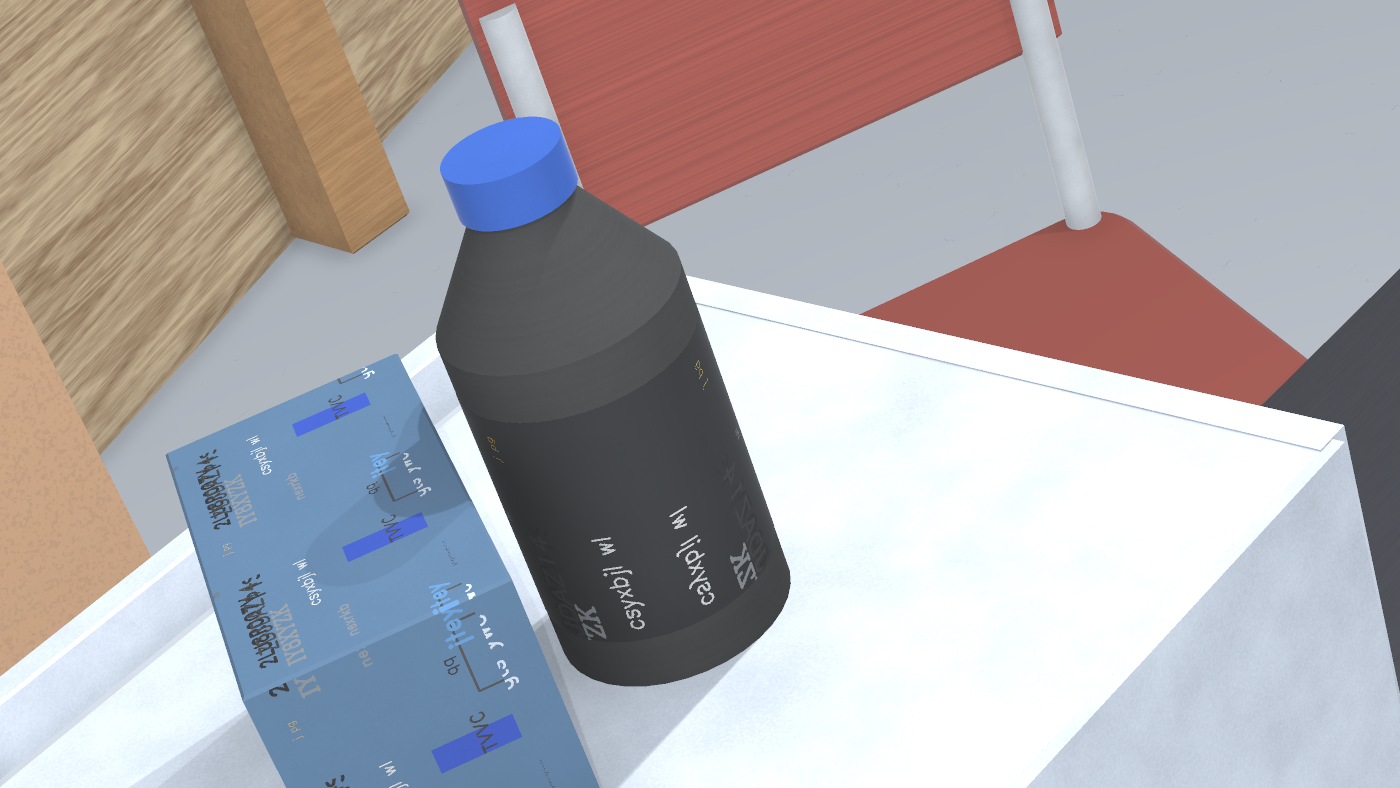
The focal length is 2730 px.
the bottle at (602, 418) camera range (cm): 64.6
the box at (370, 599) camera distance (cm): 61.4
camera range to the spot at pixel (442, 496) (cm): 64.0
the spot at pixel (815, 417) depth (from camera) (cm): 76.9
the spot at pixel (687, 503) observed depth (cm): 66.6
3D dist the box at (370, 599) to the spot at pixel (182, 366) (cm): 284.7
